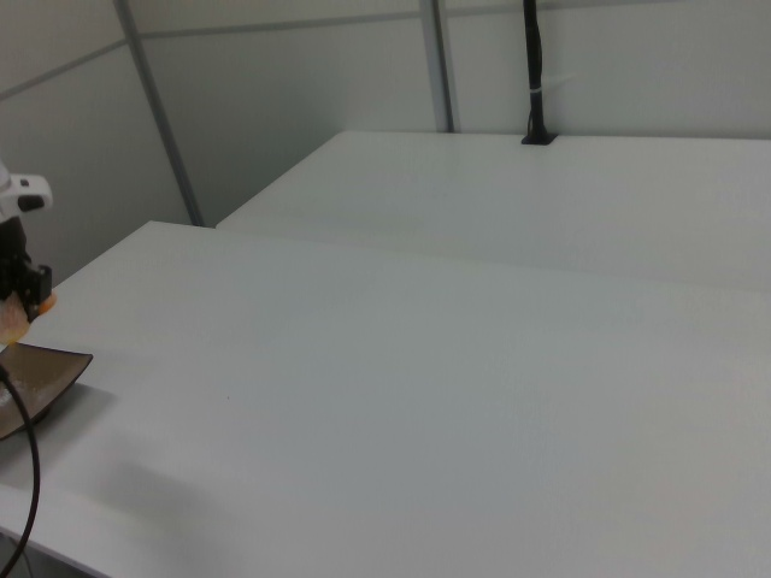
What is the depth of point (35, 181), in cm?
102.7
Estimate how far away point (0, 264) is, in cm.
104.8
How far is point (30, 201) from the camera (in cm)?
100.1
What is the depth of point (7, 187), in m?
0.987
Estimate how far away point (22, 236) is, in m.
1.035
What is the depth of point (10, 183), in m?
0.995
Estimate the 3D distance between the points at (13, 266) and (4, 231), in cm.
6.2
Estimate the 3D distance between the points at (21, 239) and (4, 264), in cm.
4.8
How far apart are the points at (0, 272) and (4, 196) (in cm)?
13.8
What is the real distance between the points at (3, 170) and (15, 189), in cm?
2.9
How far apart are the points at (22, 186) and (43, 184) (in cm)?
2.9
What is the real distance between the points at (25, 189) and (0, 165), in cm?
4.3
